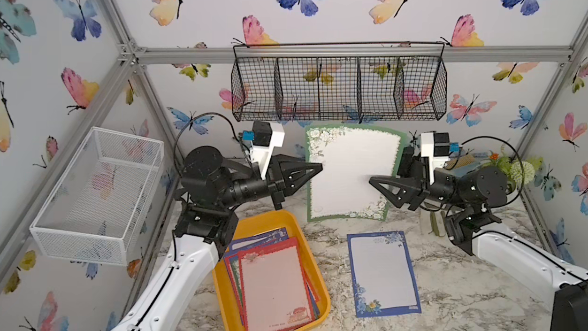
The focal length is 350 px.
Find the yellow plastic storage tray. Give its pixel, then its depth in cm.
(281, 220), 99.3 cm
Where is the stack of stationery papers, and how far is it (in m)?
(268, 264), 0.973 m
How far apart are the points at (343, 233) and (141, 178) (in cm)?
56.0
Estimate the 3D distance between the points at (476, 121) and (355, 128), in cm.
74.0
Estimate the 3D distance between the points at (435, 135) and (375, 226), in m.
0.52
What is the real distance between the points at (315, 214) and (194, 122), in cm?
64.8
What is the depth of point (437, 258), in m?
1.00
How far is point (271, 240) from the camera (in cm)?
102.1
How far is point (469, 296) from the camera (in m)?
0.92
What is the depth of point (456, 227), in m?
0.65
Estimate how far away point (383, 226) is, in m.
1.06
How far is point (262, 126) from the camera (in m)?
0.55
